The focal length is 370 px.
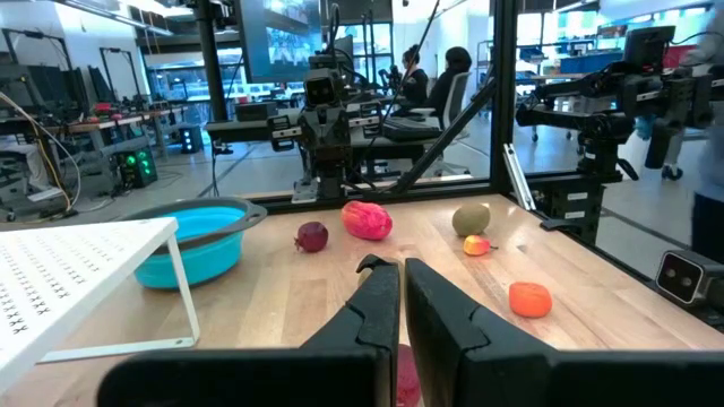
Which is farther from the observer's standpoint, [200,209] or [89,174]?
[89,174]

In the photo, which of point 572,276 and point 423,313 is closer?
point 423,313

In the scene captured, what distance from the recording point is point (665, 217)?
104.64 inches

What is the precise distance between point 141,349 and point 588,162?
35.03 inches

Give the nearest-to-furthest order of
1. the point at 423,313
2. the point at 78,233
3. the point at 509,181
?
1. the point at 423,313
2. the point at 78,233
3. the point at 509,181

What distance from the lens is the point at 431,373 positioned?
0.077 m

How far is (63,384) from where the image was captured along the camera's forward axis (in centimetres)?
33.5

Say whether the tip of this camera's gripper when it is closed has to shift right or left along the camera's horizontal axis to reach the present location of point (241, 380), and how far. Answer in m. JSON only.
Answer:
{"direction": "left", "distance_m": 0.022}

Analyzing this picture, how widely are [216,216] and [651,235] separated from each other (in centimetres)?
282.5

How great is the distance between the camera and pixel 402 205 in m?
0.754

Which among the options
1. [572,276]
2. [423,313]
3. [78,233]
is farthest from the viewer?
[572,276]

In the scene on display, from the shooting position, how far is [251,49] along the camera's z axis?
1.059 m

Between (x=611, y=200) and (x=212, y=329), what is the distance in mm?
3494

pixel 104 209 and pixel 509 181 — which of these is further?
pixel 104 209

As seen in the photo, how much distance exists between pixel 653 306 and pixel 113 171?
17.091 feet

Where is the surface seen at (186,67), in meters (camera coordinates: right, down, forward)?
(-2.472, -1.939, 5.031)

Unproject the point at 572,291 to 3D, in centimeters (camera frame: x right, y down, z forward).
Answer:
(24.2, 9.8, 42.3)

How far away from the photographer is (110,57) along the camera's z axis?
15.589ft

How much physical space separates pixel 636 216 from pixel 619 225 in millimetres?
241

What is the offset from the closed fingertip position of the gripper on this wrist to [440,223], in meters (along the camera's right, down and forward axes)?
(0.123, 0.009, 0.537)

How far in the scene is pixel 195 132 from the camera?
566.0 centimetres

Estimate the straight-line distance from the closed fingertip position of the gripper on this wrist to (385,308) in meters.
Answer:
0.036

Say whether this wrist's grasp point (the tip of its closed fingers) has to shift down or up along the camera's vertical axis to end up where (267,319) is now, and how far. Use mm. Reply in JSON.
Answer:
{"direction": "down", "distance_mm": 107}

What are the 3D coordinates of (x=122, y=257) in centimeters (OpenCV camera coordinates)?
(-17.7, 3.6, 26.5)

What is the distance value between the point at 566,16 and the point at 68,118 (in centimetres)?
597.7

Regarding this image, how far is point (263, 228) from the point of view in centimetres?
67.9

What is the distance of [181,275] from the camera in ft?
1.157
